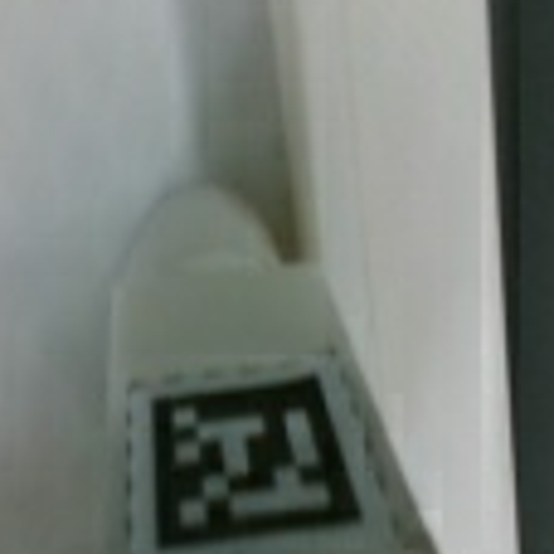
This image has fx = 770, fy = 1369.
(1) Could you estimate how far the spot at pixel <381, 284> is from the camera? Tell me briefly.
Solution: 0.121 metres.
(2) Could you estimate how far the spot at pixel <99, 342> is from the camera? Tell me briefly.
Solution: 0.138 metres.
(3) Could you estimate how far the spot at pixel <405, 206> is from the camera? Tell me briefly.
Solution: 0.119 metres.
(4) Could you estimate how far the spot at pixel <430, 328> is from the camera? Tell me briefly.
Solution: 0.124 metres.
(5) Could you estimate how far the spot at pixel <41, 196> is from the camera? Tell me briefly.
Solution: 0.132 metres.
